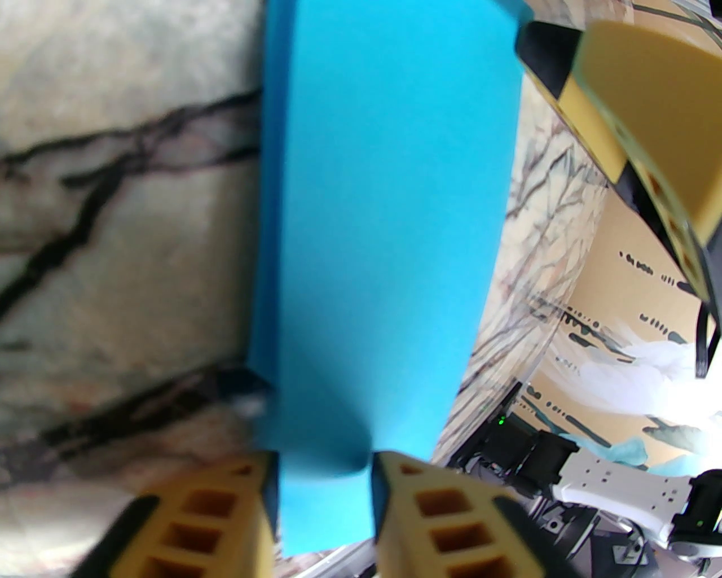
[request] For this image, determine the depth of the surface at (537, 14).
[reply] ~0.089 metres
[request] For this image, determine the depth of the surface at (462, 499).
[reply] ~0.063 metres
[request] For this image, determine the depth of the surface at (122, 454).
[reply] ~0.060 metres
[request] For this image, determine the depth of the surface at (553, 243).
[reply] ~0.232 metres
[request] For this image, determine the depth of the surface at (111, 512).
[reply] ~0.064 metres
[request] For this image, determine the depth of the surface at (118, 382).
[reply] ~0.054 metres
